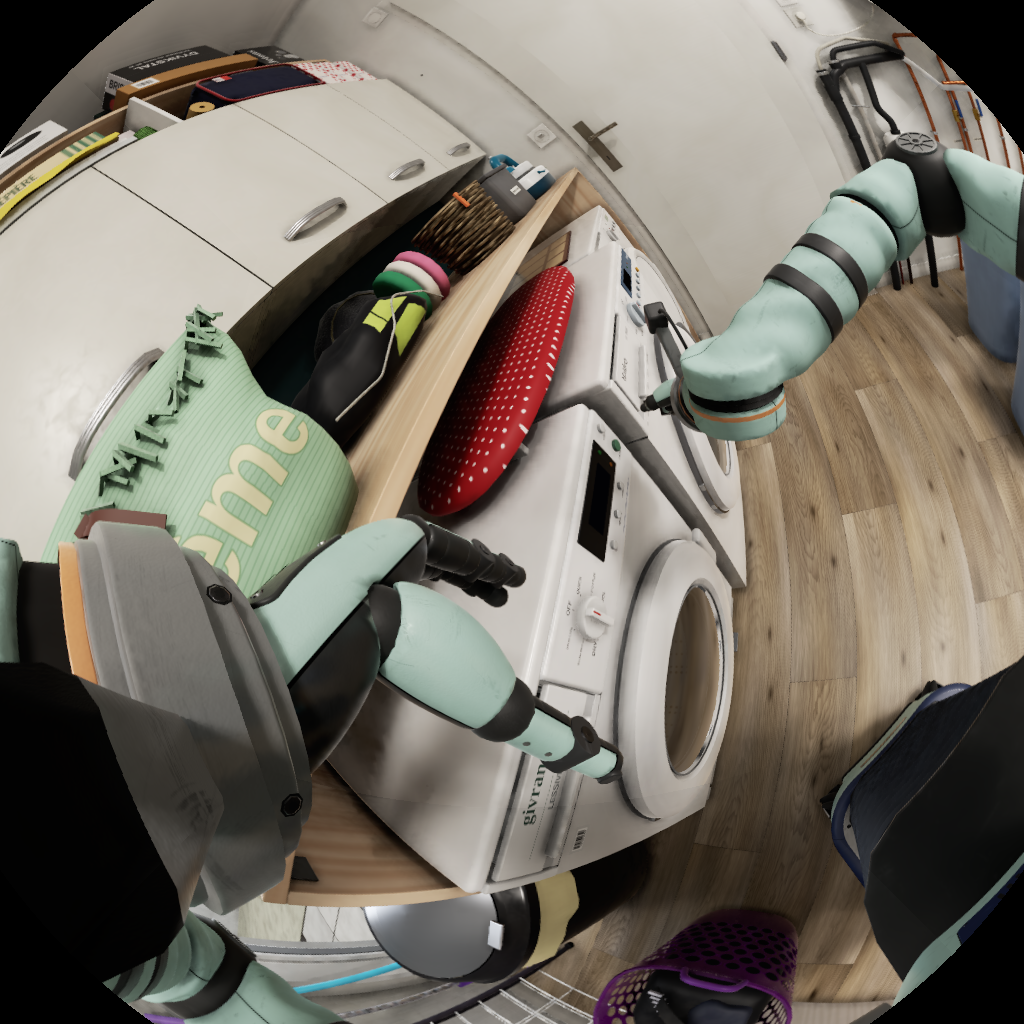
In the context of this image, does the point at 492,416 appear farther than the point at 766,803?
No

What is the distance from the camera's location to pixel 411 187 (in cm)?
68.6

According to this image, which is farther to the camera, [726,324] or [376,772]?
[726,324]

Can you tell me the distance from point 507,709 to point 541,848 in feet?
1.20

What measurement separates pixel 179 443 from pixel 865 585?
1312 millimetres

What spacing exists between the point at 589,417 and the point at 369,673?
1.558ft

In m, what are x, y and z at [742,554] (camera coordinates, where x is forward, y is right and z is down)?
(0.958, 0.676, 0.125)

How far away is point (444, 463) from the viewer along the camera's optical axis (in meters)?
0.56

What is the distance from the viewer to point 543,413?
0.57 meters

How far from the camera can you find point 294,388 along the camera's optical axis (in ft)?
2.44

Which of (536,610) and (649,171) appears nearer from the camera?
(536,610)

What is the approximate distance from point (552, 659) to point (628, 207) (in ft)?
5.22

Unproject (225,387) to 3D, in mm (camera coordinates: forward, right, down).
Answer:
(245, -246, -107)

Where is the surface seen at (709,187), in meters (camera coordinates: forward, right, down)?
(0.892, 0.737, -1.210)

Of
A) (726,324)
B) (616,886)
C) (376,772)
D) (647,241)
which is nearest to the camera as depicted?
(376,772)

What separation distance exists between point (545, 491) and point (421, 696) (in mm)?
384

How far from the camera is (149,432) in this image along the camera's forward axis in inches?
7.32

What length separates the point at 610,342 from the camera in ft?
1.77

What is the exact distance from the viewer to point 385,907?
15.18 inches

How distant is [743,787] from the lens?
0.66m

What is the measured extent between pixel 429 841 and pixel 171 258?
2.786ft

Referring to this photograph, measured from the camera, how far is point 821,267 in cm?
15.2

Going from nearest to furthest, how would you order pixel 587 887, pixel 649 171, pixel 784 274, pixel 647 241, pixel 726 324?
pixel 784 274, pixel 587 887, pixel 649 171, pixel 647 241, pixel 726 324
